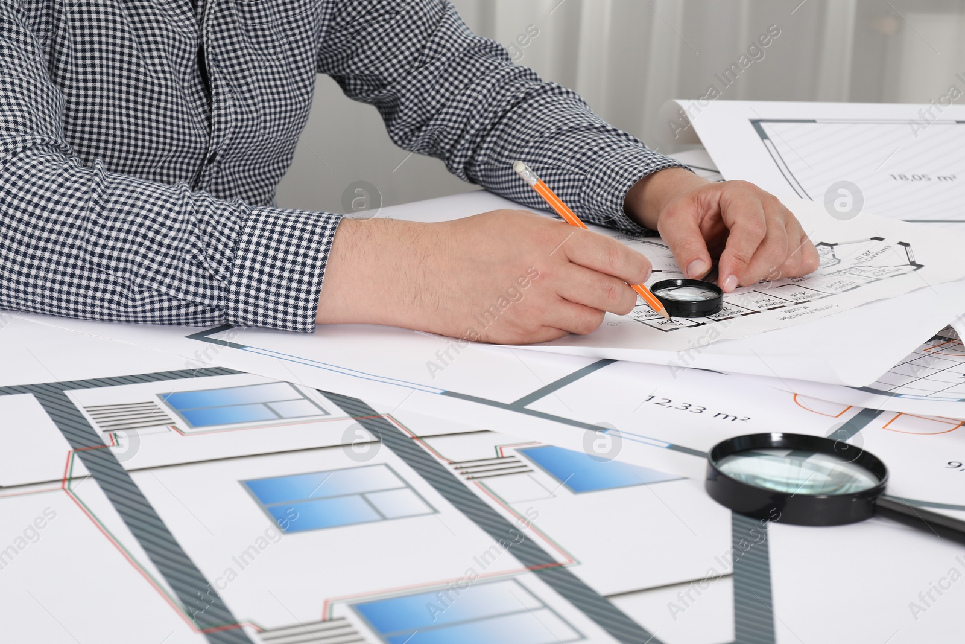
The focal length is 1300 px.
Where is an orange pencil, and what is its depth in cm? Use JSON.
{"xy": [578, 223], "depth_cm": 76.2}
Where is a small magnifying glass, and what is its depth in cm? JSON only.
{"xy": [688, 297], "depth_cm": 78.7}
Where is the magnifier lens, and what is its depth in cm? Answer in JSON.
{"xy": [796, 472], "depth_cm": 58.4}
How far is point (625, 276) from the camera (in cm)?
73.0
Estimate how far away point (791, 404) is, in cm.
66.4
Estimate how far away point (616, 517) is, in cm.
56.9
